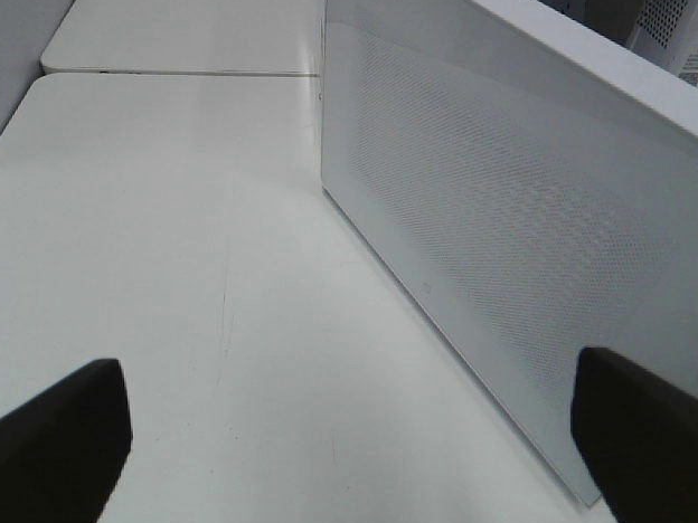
Is the microwave door at <517, 216> less than 9 inches away from where the picture was taken? Return a boolean.
Answer: false
How far away does the spot at <442, 284> sit from the point where this was shot? Answer in inches. A rough figure will do. Leave out the unit.
Answer: 16
What's the depth to the spot at <634, 27>? Answer in inches. A rough figure will do. Leave out the unit.
Answer: 21
The microwave door at <517, 216> and the spot at <399, 400>: distance? Answer in inches. A rough figure will do. Leave out the unit.
Answer: 7
Depth reading at the spot at <620, 76>? Answer in inches. A rough figure will do. Leave out the unit.
Answer: 9
